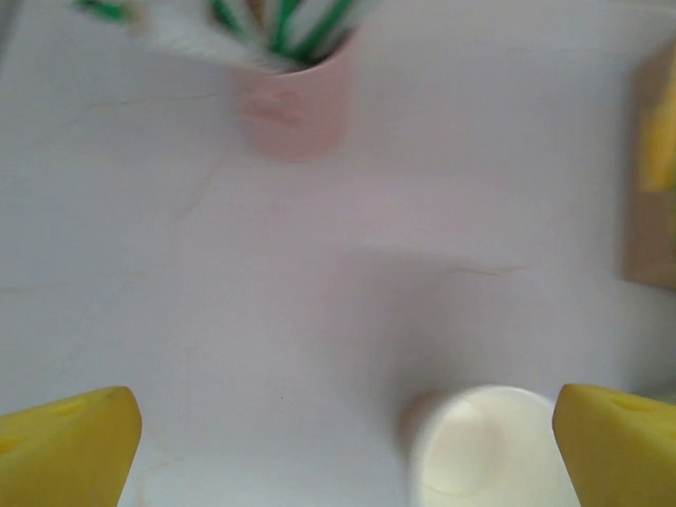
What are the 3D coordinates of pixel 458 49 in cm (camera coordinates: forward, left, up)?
(38.7, -11.3, 19.1)

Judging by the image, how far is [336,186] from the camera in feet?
1.144

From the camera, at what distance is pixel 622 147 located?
0.370 meters

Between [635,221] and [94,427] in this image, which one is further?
[635,221]

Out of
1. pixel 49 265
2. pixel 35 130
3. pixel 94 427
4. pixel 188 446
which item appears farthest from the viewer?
pixel 35 130

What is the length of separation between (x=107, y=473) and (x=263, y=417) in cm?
23.3

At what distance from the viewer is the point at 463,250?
13.40 inches

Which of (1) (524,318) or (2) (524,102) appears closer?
(1) (524,318)

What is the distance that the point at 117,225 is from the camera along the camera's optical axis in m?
0.332

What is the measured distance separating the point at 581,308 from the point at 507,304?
61 mm

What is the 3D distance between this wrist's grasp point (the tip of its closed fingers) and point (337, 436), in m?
0.232

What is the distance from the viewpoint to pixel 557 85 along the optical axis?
0.383 m

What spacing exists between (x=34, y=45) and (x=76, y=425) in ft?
1.405

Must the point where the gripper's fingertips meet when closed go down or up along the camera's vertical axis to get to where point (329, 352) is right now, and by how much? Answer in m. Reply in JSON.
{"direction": "down", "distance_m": 0.041}

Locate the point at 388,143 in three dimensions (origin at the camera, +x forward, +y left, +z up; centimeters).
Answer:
(36.0, -4.3, 9.5)

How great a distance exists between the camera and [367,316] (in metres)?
0.324

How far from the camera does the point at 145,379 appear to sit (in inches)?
12.05

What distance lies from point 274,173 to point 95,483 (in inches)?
11.47

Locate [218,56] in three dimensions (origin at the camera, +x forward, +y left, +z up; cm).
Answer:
(19.4, 5.7, 9.2)

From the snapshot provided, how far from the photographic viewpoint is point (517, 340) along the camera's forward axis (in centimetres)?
32.5

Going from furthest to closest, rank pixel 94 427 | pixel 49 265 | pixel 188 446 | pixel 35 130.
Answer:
1. pixel 35 130
2. pixel 49 265
3. pixel 188 446
4. pixel 94 427

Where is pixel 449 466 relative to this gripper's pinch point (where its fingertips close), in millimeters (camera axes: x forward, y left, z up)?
(178, -71, -106)

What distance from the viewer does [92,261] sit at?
325mm

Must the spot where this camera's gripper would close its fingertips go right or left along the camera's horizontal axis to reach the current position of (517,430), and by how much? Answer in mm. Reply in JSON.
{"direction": "right", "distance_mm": 107}

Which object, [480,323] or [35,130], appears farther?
[35,130]

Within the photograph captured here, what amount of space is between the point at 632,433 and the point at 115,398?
0.321 ft

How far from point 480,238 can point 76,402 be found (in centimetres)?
31.4
